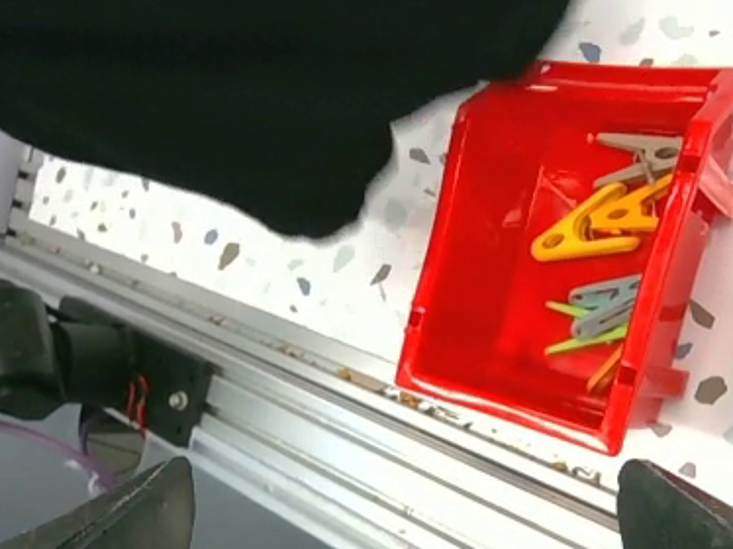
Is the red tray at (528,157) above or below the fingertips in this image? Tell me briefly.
In the image, the red tray at (528,157) is above the fingertips.
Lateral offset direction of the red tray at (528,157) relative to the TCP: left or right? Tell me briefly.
Right, that's it.
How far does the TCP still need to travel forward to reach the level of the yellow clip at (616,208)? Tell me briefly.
Around 23.6 cm forward.
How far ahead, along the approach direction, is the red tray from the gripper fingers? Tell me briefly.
27.5 cm more.
